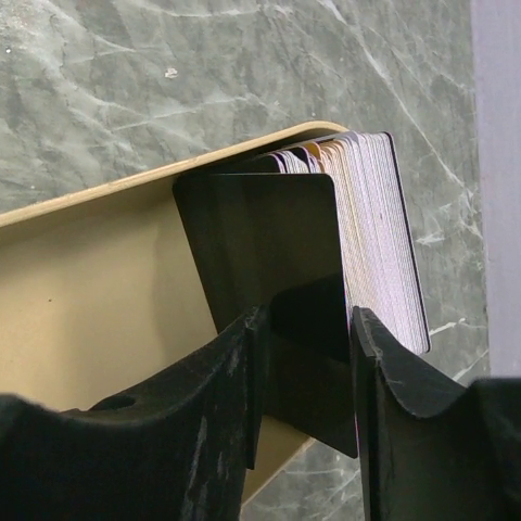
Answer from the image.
What left-right shift would put the TCP in line with the credit cards located at (x=386, y=216) (cm)? Answer: right by 2.5
The beige tray located at (x=23, y=282) sideways from the fingers: how far (cm)? Answer: left by 8.1
